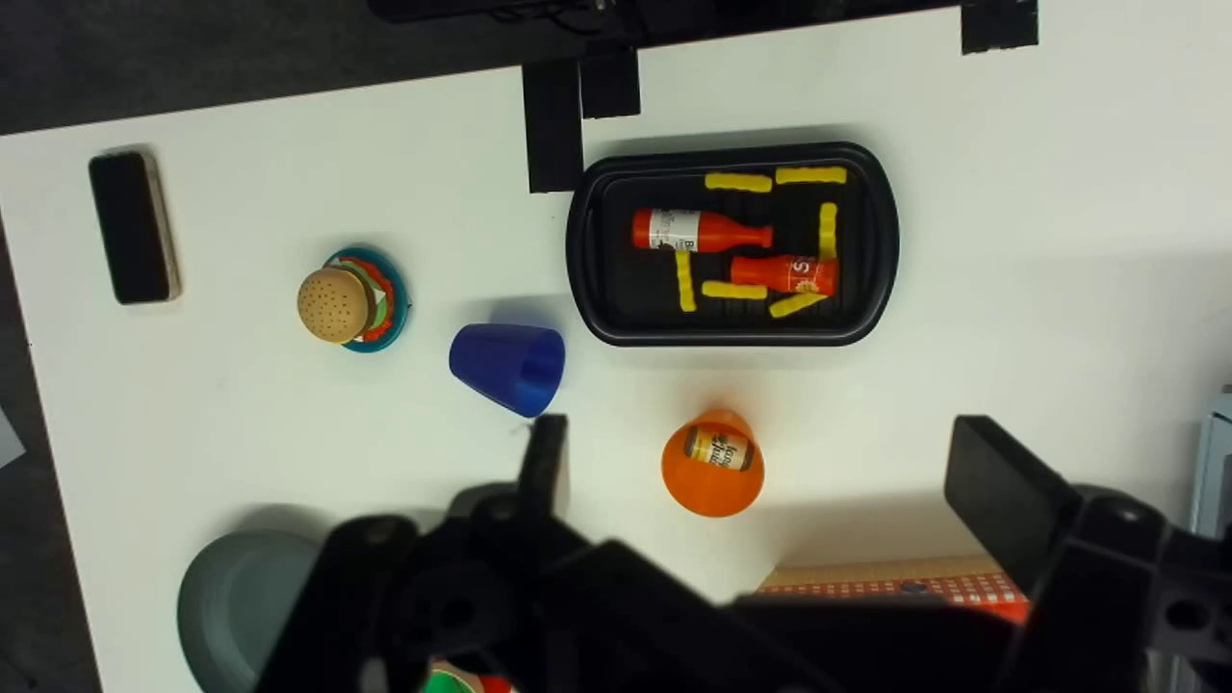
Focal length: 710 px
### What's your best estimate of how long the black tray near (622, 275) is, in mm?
It's 258 mm long.

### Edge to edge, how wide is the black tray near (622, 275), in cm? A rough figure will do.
About 15 cm.

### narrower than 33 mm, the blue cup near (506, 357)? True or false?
false

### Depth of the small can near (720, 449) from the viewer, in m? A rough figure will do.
Estimated at 0.55 m.

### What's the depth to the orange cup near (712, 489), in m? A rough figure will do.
Estimated at 0.56 m.

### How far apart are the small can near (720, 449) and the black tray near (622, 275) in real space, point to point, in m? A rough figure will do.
Just about 0.17 m.

